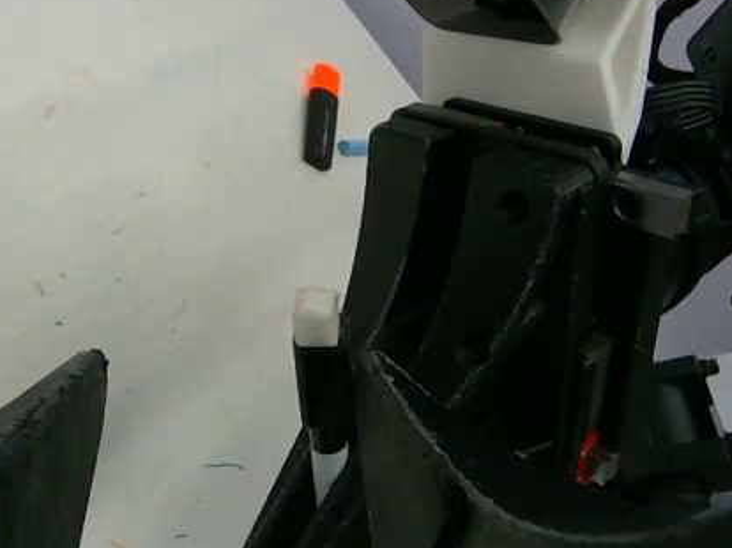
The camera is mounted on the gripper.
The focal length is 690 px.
the white pen at 315,317 side relative to gripper (left/right) ... Right.
